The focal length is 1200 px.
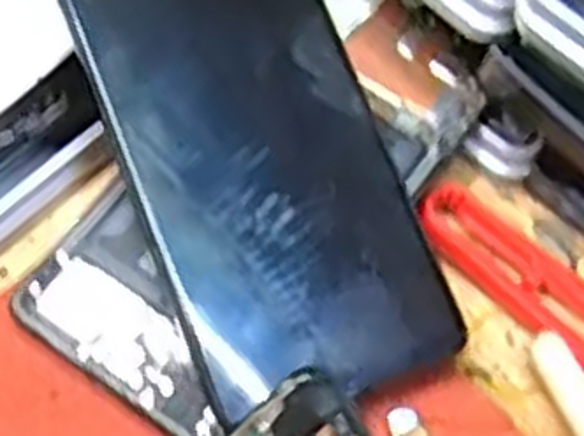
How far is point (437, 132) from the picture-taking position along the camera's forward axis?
345mm

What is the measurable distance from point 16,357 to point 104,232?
4.2cm

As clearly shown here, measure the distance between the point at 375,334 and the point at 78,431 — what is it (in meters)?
0.082

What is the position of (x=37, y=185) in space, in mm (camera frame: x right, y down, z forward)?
(-73, -9, 340)

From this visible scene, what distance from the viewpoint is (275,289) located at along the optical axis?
31.4 centimetres

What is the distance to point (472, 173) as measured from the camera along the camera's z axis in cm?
36.3

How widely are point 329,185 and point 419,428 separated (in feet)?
0.228

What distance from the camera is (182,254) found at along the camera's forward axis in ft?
1.018

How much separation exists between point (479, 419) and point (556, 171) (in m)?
0.081

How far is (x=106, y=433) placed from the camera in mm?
309

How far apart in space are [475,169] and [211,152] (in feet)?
0.285

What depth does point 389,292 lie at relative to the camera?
1.053ft

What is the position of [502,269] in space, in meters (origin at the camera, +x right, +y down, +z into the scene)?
(0.060, 0.015, 0.345)

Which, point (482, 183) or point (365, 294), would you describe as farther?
point (482, 183)

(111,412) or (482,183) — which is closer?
(111,412)

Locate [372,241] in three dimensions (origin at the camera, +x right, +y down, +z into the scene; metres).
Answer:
(0.022, 0.006, 0.326)

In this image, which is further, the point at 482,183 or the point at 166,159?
the point at 482,183

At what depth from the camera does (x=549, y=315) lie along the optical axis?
34.1 cm

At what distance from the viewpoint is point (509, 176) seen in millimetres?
358

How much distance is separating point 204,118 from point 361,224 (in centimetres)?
5.1

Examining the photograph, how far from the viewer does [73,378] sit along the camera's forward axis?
314mm
